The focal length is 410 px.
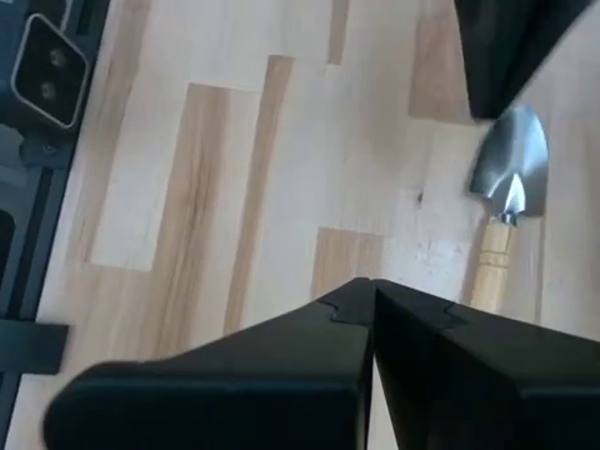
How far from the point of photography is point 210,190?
23.4 cm

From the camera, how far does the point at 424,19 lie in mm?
250

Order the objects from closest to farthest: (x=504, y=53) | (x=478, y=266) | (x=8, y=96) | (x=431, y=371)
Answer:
(x=431, y=371) < (x=504, y=53) < (x=8, y=96) < (x=478, y=266)

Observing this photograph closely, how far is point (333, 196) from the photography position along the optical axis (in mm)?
233

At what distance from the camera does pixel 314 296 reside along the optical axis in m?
0.23

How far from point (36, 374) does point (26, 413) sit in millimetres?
22

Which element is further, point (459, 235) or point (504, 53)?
point (459, 235)

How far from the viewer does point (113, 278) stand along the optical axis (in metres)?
0.23

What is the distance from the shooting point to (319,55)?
24.7 cm

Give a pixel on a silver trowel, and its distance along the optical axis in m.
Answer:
[503, 201], 0.232 m

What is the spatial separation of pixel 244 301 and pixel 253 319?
1.1 centimetres

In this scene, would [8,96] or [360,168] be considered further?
[360,168]

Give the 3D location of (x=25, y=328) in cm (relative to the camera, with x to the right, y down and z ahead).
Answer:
(-13.8, 5.2, 21.5)

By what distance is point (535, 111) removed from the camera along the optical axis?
0.789ft

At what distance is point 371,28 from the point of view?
249 mm

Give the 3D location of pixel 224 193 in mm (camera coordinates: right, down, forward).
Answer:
(-42, -18, 234)

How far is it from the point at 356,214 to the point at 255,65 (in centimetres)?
10.8
